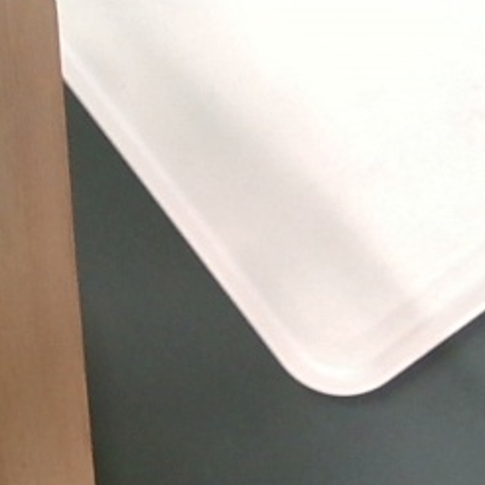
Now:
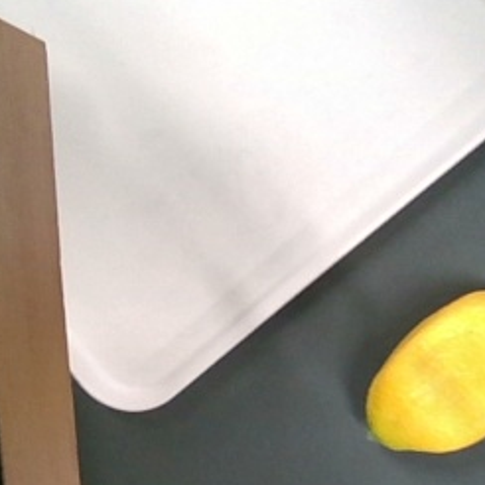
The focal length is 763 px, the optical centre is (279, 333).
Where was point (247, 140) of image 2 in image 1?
[482, 100]
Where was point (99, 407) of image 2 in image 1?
[301, 389]
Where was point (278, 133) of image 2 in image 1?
out of view
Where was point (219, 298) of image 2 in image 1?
[441, 275]
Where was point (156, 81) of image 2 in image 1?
[379, 34]
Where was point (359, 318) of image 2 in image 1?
out of view
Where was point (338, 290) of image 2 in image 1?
out of view
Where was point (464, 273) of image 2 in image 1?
out of view
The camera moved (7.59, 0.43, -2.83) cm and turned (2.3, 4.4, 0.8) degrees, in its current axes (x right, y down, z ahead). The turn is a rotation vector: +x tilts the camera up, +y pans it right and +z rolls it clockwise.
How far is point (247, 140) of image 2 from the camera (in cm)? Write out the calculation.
Same point in image 1: (482, 100)
Lens distortion: small
Corrected for the turn = (482, 100) rotated by (-2.3, -4.4, -0.8) degrees = (416, 134)
Disparity in x = 416 − 247 = 169 px
Pixels from centre = 416 − 279 = 137 px
Depth = (focal length × move right − pixels from centre × move ahead) / disparity = (763 × 7.59 − 137 × (-2.83)) / 169 = (5791.17 − (-387.71)) / 169 = 6178.88 / 169 = 36.6 cm
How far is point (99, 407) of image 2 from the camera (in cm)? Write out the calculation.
Same point in image 1: (301, 389)
Lens distortion: small
Corrected for the turn = (301, 389) rotated by (-2.3, -4.4, -0.8) degrees = (243, 420)
Disparity in x = 243 − 99 = 144 px
Pixels from centre = 243 − 279 = -36 px
Depth = (focal length × move right − pixels from centre × move ahead) / disparity = (763 × 7.59 − (-36) × (-2.83)) / 144 = (5791.17 − 101.88) / 144 = 5689.29 / 144 = 39.5 cm
